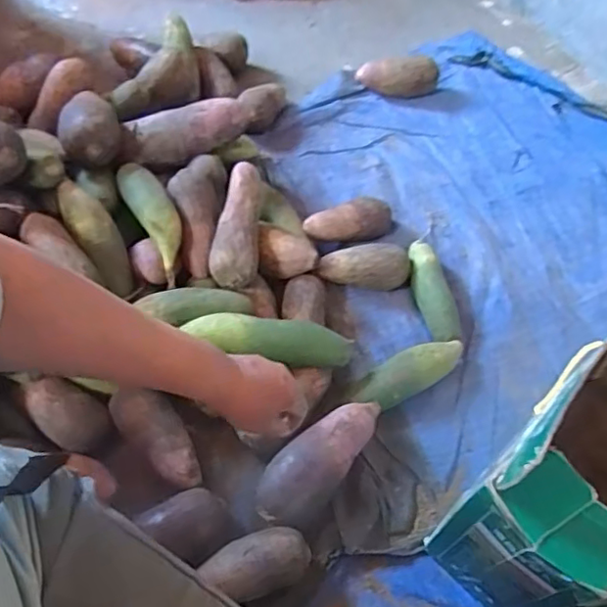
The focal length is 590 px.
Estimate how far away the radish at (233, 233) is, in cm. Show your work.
Edges: (243, 161), (230, 289)
Real size ≈ 18.1 cm
Size in the image = √((243 - 230)² + (289 - 161)²) = 129 px
Distance = focal length × real size / size in the image = 590 × 18.1 / 129 = 82.8 cm
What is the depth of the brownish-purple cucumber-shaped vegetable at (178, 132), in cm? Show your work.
Edges: (123, 151), (250, 117)
Real size ≈ 20.5 cm
Size in the image = √((250 - 123)² + (151 - 117)²) = 131 px
Distance = focal length × real size / size in the image = 590 × 20.5 / 131 = 92.3 cm
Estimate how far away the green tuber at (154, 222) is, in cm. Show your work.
Edges: (117, 171), (175, 284)
Real size ≈ 18.0 cm
Size in the image = √((175 - 117)² + (284 - 171)²) = 127 px
Distance = focal length × real size / size in the image = 590 × 18.0 / 127 = 83.6 cm
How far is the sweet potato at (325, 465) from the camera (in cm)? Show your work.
Edges: (356, 403), (269, 523)
Real size ≈ 19.6 cm
Size in the image = √((356 - 269)² + (523 - 403)²) = 148 px
Distance = focal length × real size / size in the image = 590 × 19.6 / 148 = 78.1 cm
